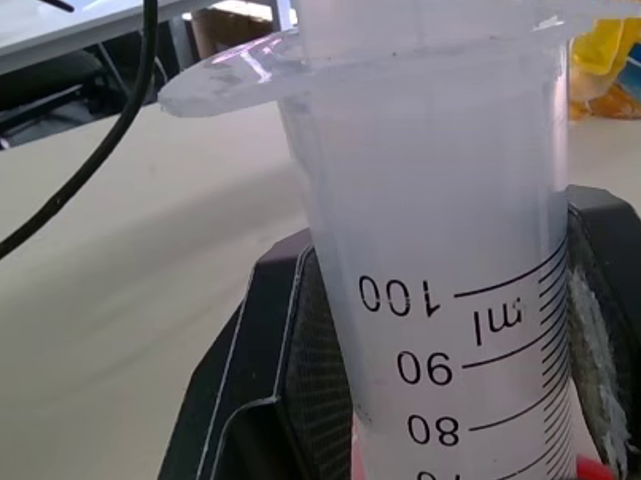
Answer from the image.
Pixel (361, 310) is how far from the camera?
78mm
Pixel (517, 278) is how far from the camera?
74mm
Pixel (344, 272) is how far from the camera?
78mm
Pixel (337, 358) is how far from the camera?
85mm
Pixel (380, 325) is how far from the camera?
78mm
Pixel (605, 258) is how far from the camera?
68mm
